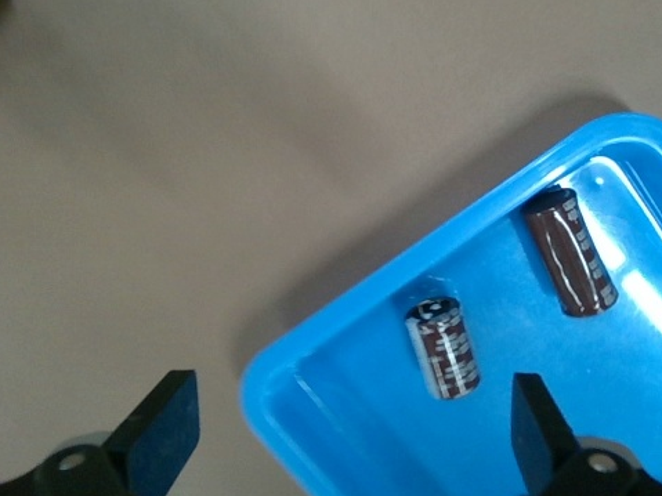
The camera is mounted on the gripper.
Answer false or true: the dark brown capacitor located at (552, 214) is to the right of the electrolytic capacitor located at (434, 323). true
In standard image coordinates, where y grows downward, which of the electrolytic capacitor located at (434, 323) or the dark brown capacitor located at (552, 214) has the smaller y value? the dark brown capacitor
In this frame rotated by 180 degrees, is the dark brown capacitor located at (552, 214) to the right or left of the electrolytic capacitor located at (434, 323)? left
